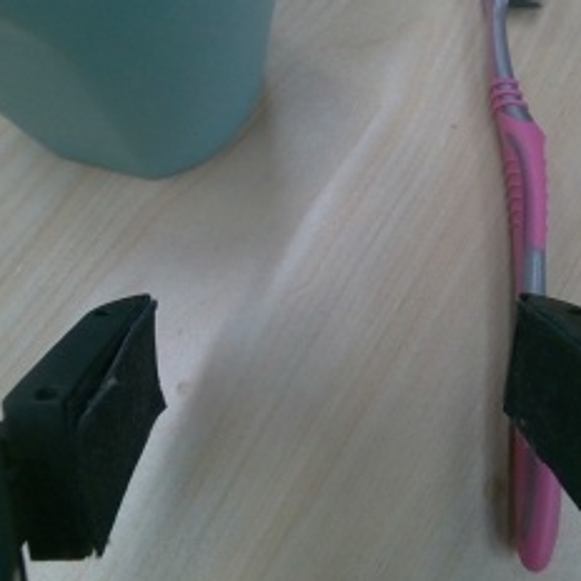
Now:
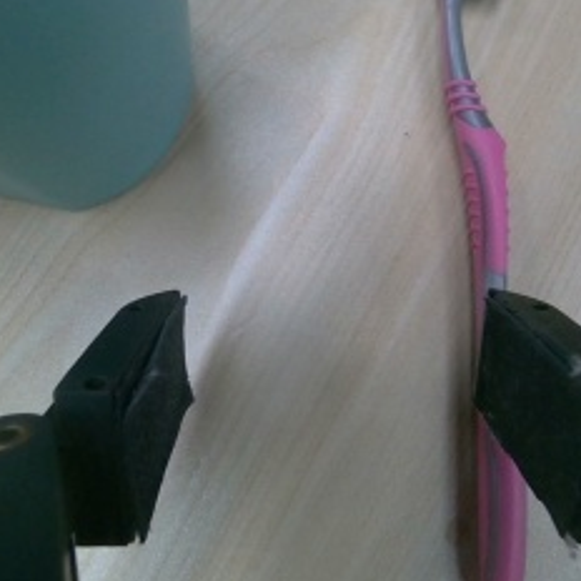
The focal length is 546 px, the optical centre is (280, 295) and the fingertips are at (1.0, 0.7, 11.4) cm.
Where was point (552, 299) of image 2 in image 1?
out of view
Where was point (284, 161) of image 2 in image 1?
[342, 145]
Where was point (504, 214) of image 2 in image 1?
[544, 198]
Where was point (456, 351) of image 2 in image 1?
[496, 322]
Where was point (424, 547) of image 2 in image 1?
[463, 501]
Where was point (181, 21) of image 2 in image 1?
[266, 2]
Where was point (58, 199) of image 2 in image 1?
[143, 163]
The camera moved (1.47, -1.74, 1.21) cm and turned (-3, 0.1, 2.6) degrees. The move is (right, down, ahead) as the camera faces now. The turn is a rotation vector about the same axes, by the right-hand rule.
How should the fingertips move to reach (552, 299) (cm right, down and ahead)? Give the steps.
Match in image 1: out of view, so can't triangulate
Estimated depth ~ 14.2 cm
Right of the camera = (x - centre x) * depth / focal length = (552 - 280) * 14.2 / 546 = 7.1 cm
Down from the camera = (y - centre y) * depth / focal length = (299 - 295) * 14.2 / 546 = 0.1 cm
Offset = (right, down, depth) - fingertips = (7.1, 0.1, 14.2) - (1.0, 0.7, 11.4) = (6.1, -0.6, 2.8) cm
Would closing now pinch that exact spot? no
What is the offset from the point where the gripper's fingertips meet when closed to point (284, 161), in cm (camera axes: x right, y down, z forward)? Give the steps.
Match in image 1: (342, 145)
Lens distortion: small
Corrected for the turn = (342, 145) rotated by (3, -0.1, -2.6) degrees = (334, 111)
Parallax in x = 334 - 284 = 50 px
Pixels from centre = 334 - 280 = 54 px
Depth = (focal length * move right - pixels from centre * move ahead) / parallax = (546 * 1.47 - 54 * 1.21) / 50 = (802.62 - 65.34) / 50 = 737.28 / 50 = 14.7 cm
Right of the camera = (x - centre x) * depth / focal length = (284 - 280) * 14.7 / 546 = 0.1 cm
Down from the camera = (y - centre y) * depth / focal length = (161 - 295) * 14.7 / 546 = -3.6 cm
Offset = (right, down, depth) - fingertips = (0.1, -3.6, 14.7) - (1.0, 0.7, 11.4) = (-0.9, -4.3, 3.3) cm
Would closing now pinch that exact spot? no
